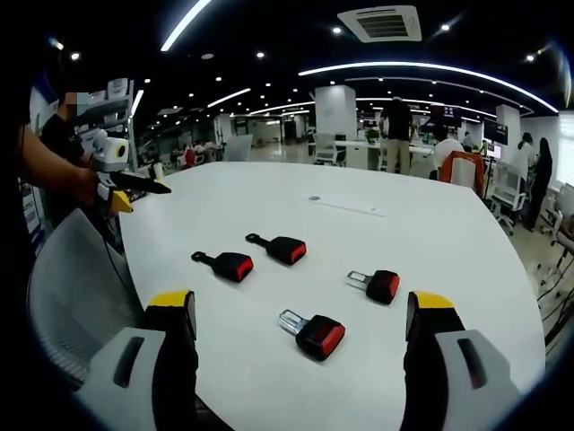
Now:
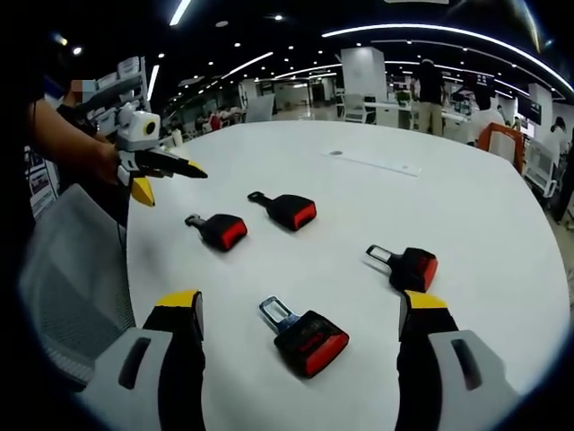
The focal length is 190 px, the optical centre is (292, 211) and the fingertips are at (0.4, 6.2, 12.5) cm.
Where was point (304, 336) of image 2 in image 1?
[316, 329]
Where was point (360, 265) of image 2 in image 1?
[343, 285]
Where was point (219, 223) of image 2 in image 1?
[227, 260]
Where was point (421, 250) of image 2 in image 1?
[387, 271]
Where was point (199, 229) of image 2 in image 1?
[209, 264]
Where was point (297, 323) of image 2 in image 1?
[308, 324]
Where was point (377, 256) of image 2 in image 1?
[355, 278]
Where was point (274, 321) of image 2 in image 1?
[291, 326]
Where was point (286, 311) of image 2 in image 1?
[299, 317]
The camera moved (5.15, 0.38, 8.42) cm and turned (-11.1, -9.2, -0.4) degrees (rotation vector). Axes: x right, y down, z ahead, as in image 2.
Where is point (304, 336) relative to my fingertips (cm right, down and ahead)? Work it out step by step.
Same point in image 1: (316, 329)
Lens distortion: too large to triangulate
Depth by eye ≈ 12.7 cm
Right of the camera ≈ 1.0 cm
Down from the camera ≈ 9.9 cm
From the fingertips = (right, down, depth) - fingertips = (1.0, 9.9, 12.7) - (0.4, 6.2, 12.5) = (0.6, 3.7, 0.2) cm
Is that point where the fingertips would close? no
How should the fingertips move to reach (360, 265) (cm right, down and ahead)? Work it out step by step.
Same point in image 1: (343, 285)
Lens distortion: too large to triangulate
Depth by eye ≈ 21.3 cm
Right of the camera ≈ 8.3 cm
Down from the camera ≈ 6.5 cm
From the fingertips = (right, down, depth) - fingertips = (8.3, 6.5, 21.3) - (0.4, 6.2, 12.5) = (7.9, 0.3, 8.8) cm
Is that point where the fingertips would close? no
